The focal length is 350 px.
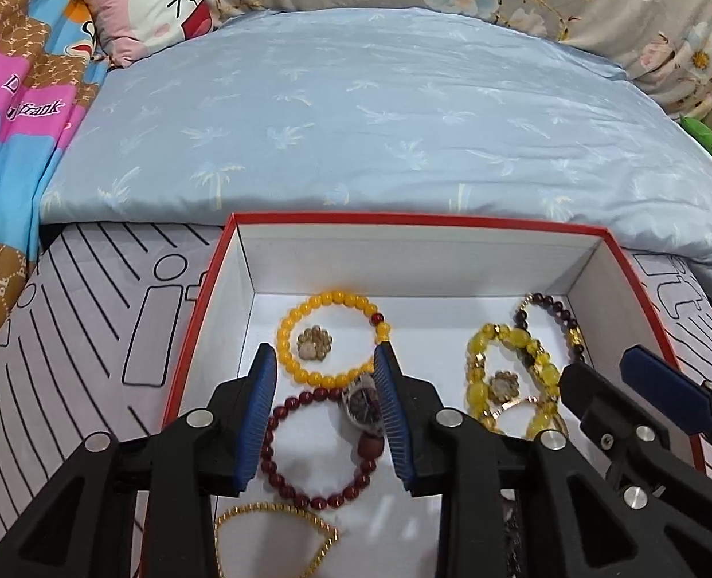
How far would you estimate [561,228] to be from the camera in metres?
0.18

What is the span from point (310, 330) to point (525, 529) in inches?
5.99

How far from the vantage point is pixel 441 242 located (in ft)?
0.61

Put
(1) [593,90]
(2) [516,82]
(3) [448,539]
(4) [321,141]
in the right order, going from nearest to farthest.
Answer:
(3) [448,539], (4) [321,141], (2) [516,82], (1) [593,90]

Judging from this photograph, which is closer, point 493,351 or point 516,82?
point 493,351

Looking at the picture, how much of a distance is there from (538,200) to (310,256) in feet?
0.59

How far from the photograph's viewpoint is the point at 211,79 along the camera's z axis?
14.97 inches

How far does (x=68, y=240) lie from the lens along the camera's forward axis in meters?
0.23

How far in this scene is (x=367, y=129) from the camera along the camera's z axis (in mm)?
295

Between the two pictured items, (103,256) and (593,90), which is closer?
(103,256)

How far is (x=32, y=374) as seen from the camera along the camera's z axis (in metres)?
0.16

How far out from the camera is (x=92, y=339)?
181 millimetres

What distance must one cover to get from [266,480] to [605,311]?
0.711ft

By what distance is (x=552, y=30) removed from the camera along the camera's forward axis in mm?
692

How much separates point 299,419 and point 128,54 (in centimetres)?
73.2

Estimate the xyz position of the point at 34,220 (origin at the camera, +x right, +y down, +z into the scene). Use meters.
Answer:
(-0.292, -0.056, 0.217)

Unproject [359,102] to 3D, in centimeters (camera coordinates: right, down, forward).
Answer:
(0.7, -19.7, 33.6)
